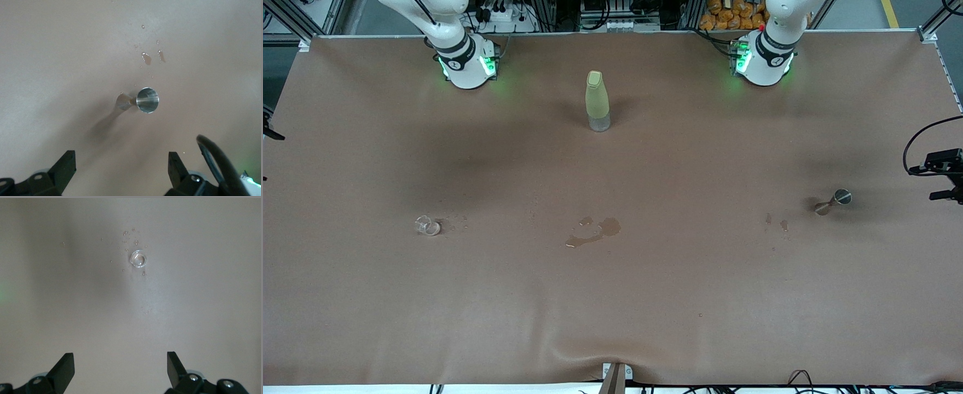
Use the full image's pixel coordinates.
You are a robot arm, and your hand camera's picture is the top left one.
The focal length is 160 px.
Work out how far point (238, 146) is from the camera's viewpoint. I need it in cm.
58.4
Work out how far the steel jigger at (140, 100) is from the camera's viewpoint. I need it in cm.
31.1
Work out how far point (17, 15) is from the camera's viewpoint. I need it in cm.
31.0
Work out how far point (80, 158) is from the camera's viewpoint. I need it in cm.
35.2
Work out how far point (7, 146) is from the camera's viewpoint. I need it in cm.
29.8
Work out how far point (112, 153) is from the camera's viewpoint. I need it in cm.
38.2
